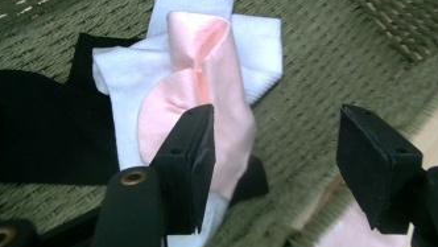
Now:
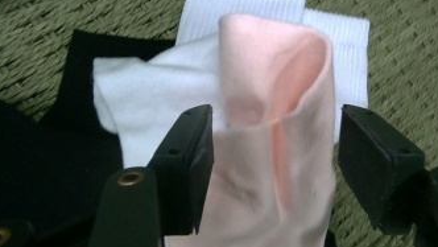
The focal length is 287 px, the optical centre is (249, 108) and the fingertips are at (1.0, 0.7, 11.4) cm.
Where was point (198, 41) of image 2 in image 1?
[159, 35]
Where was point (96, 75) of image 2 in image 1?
[94, 56]
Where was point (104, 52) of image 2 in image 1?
[99, 45]
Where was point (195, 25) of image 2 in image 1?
[159, 27]
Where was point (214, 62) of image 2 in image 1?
[167, 45]
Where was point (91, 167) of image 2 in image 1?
[92, 112]
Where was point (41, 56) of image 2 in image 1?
[58, 52]
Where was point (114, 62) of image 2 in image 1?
[105, 49]
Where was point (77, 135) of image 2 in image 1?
[83, 92]
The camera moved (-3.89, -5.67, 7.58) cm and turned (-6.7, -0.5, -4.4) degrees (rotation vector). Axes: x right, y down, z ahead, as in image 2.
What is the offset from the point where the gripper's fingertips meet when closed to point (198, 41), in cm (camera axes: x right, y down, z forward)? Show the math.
Match in image 1: (159, 35)
Lens distortion: small
Without the rotation = (159, 35) rotated by (6.7, 0.5, 4.4) degrees = (166, -9)
Parallax in y = -9 - 41 = -50 px
Pixels from centre = -9 - 108 = -117 px
Depth = (focal length × move down - pixels from centre × move ahead) / parallax = (287 × (-5.67) - (-117) × 7.58) / (-50) = (-1627.29 - (-886.86)) / (-50) = -740.43 / (-50) = 14.8 cm
Right of the camera = (x - centre x) × depth / focal length = (198 - 249) × 14.8 / 287 = -2.6 cm
Down from the camera = (y - centre y) × depth / focal length = (41 - 108) × 14.8 / 287 = -3.5 cm
Offset = (right, down, depth) - fingertips = (-2.6, -3.5, 14.8) - (1.0, 0.7, 11.4) = (-3.6, -4.2, 3.4) cm
Between the fingers? no
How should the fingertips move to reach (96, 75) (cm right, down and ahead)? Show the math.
Match in image 1: (94, 56)
Lens distortion: small
Without the rotation = (94, 56) rotated by (6.7, 0.5, 4.4) degrees = (98, 9)
Parallax in y = 9 - 75 = -66 px
Pixels from centre = 9 - 108 = -99 px
Depth = (focal length × move down - pixels from centre × move ahead) / parallax = (287 × (-5.67) - (-99) × 7.58) / (-66) = (-1627.29 - (-750.42)) / (-66) = -876.87 / (-66) = 13.3 cm
Right of the camera = (x - centre x) × depth / focal length = (96 - 249) × 13.3 / 287 = -7.1 cm
Down from the camera = (y - centre y) × depth / focal length = (75 - 108) × 13.3 / 287 = -1.5 cm
Offset = (right, down, depth) - fingertips = (-7.1, -1.5, 13.3) - (1.0, 0.7, 11.4) = (-8.1, -2.2, 1.9) cm
Between the fingers? no
